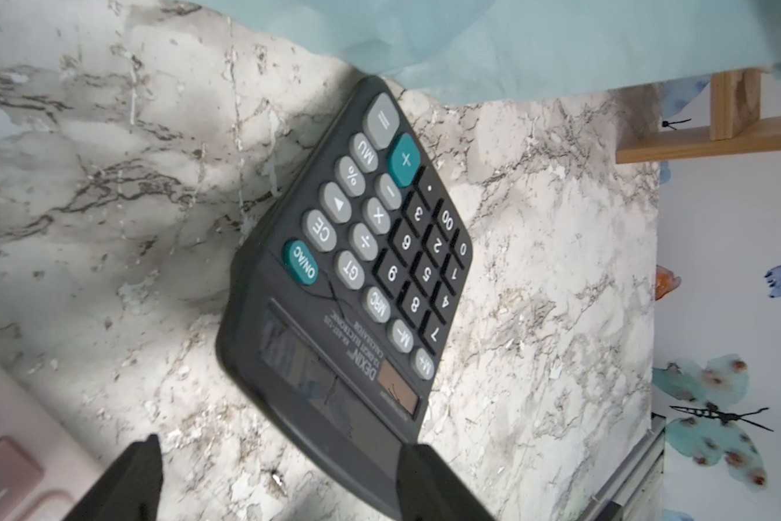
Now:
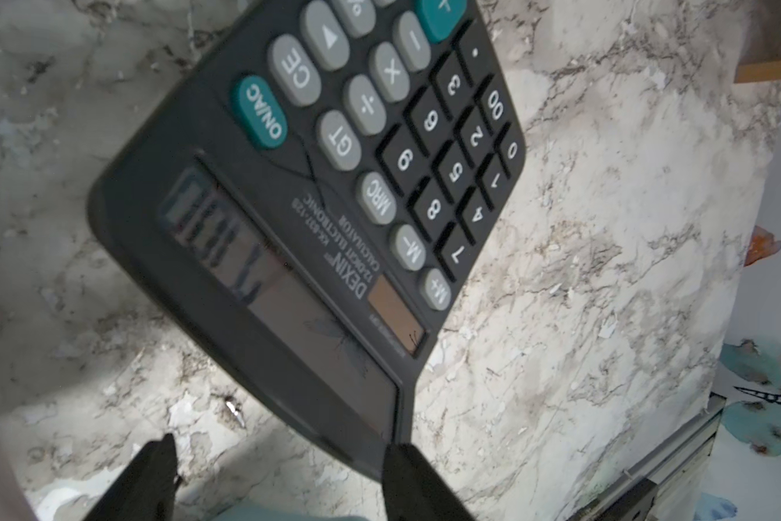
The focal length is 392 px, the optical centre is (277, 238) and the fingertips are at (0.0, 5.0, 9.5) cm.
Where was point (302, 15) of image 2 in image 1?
[320, 193]
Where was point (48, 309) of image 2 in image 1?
[148, 417]
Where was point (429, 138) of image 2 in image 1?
[406, 254]
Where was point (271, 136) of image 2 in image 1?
[309, 277]
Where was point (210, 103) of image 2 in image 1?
[273, 264]
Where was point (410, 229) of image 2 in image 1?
[401, 322]
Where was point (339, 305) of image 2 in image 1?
[360, 388]
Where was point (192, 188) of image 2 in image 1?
[268, 324]
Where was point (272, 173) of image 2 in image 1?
[310, 301]
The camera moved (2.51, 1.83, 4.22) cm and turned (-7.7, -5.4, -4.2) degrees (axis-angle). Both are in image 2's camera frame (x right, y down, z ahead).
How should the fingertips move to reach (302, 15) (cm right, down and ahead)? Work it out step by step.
Same point in image 1: (320, 193)
Lens distortion: small, but non-square pixels can throw off triangulation
Depth ~ 9.3 cm
Right of the camera ~ 0.6 cm
Down from the camera ~ -5.0 cm
Offset = (right, down, depth) - fingertips = (0.6, -5.0, 9.3) - (0.0, 5.0, 9.5) = (0.6, -10.0, -0.2) cm
Between the fingers? no
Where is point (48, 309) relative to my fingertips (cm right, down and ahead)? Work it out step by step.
Same point in image 1: (148, 417)
Lens distortion: small
With the camera's turn undone = (148, 417) rotated by (7.7, 5.4, 4.2) degrees = (183, 345)
Shift in x = 183 - 48 = 135 px
Pixels from centre = 183 - 277 = -94 px
Depth = (focal length * move right - pixels from centre * move ahead) / shift = (392 * 2.51 - (-94) * 4.22) / 135 = (983.92 - (-396.68)) / 135 = 1380.6 / 135 = 10.2 cm
Right of the camera ~ -6.0 cm
Down from the camera ~ 1.7 cm
Offset = (right, down, depth) - fingertips = (-6.0, 1.7, 10.2) - (0.0, 5.0, 9.5) = (-6.0, -3.3, 0.7) cm
Between the fingers? no
